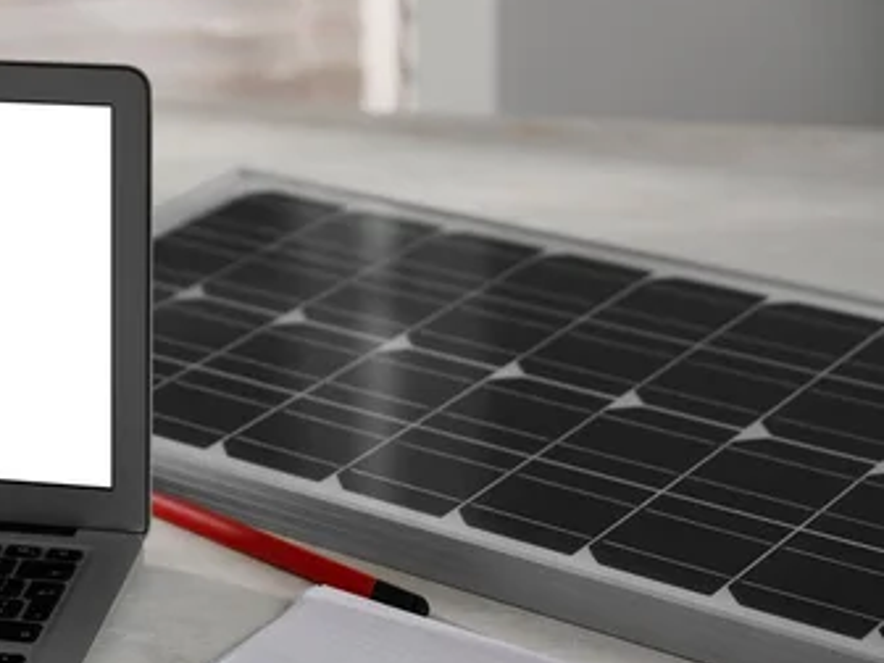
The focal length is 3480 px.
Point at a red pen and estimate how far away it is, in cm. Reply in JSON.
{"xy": [285, 553], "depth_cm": 166.7}
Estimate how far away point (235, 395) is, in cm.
182.1
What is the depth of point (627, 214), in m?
2.07
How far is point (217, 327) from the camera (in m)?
1.91
